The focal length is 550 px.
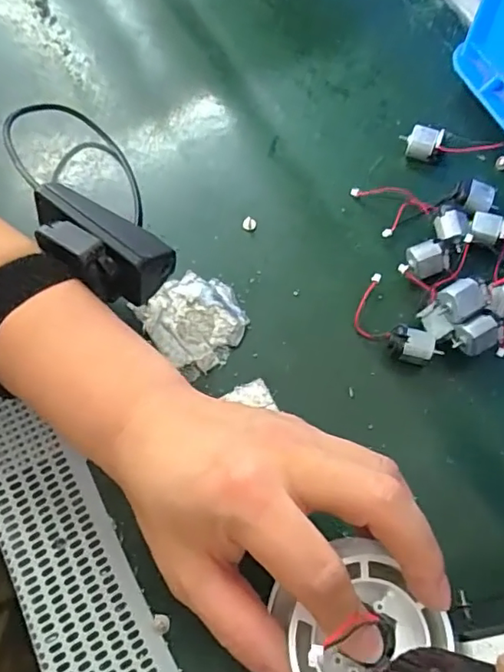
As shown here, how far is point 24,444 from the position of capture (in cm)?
29.2

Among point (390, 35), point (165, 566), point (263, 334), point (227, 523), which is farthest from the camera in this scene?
point (390, 35)

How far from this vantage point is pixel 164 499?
197mm

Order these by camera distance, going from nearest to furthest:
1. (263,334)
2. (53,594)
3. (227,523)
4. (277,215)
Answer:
(227,523), (53,594), (263,334), (277,215)

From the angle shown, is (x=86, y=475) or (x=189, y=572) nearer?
(x=189, y=572)

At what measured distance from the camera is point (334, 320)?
32.0 centimetres

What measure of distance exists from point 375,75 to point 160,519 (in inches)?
13.30

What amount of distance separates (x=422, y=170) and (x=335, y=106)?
0.260 ft

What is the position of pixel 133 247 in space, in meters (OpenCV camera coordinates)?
(-0.057, -0.043, 0.273)

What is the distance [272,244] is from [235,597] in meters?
0.217

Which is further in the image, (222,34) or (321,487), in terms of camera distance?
(222,34)

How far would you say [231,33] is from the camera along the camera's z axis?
43.1 centimetres

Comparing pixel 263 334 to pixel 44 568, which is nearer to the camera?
pixel 44 568

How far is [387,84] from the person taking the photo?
0.382 meters

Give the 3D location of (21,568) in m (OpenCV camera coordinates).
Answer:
(-0.108, 0.110, 0.266)

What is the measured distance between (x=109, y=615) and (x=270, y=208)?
0.247 m

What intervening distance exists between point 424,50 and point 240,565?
363 millimetres

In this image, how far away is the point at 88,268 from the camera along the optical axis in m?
0.261

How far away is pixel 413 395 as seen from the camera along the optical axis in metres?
0.299

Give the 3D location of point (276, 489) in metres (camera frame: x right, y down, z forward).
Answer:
(0.008, 0.050, 0.179)

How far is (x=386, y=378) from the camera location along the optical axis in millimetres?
305

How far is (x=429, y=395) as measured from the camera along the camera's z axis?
11.81 inches
